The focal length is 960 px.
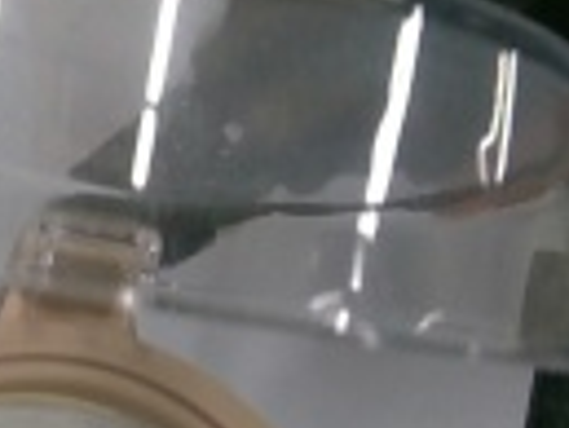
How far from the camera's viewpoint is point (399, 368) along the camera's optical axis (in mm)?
267

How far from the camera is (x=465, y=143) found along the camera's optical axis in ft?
0.239

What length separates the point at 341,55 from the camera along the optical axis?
7.0 cm

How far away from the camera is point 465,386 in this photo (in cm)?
27.1

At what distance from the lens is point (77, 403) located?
0.133 metres

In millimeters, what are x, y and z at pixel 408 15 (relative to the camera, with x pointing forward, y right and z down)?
(71, 8, -13)

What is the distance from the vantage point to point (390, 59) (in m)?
0.070

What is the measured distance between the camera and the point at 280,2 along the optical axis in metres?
0.069

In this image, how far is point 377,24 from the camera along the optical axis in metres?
0.070

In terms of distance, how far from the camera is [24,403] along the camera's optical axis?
133 millimetres
